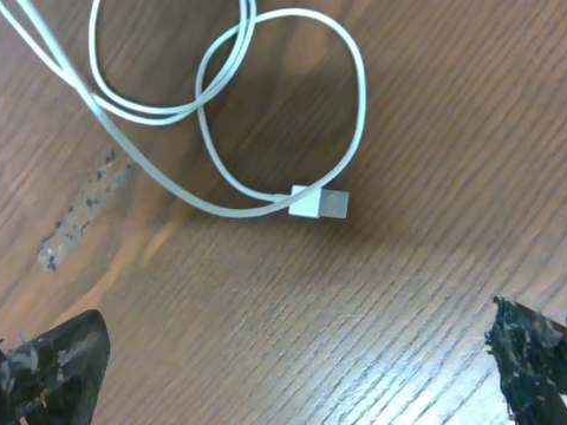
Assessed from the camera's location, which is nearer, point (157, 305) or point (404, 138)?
point (404, 138)

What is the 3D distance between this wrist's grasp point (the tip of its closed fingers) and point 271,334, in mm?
88

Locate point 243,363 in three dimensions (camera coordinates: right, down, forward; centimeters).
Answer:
(-1.9, 7.1, 18.2)

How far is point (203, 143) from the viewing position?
192mm

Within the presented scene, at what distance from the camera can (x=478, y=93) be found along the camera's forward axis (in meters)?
0.166

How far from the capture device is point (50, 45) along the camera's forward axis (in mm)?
212

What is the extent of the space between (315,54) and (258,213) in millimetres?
80

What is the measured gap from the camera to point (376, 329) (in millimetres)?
170

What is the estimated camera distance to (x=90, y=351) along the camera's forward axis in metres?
0.084

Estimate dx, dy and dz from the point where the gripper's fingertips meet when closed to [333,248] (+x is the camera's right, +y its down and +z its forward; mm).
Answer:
(21, -18, 81)

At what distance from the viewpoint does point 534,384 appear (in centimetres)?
7.5

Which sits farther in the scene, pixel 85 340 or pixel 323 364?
pixel 323 364

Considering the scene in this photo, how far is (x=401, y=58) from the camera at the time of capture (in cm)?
17.4

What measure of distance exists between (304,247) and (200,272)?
53mm

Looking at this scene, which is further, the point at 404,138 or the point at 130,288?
the point at 130,288

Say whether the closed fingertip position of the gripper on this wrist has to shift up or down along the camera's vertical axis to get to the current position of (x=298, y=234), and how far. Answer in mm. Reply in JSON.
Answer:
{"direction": "up", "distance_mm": 24}

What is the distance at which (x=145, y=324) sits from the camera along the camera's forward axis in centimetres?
19.3

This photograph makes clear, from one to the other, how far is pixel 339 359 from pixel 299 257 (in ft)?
0.161

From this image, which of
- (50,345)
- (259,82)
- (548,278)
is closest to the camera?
(50,345)

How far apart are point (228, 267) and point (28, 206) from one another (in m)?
0.119

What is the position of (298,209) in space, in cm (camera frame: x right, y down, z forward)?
(0.7, -0.1, 17.3)

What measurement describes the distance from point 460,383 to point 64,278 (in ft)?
0.656

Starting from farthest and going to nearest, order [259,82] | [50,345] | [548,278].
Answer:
[259,82] → [548,278] → [50,345]

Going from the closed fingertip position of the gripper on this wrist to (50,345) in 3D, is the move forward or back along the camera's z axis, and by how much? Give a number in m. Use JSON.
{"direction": "back", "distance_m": 0.020}

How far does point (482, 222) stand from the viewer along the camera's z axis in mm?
163

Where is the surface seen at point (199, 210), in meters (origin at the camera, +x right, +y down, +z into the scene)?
(-0.042, -0.001, 0.190)

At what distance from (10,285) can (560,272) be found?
10.67 inches
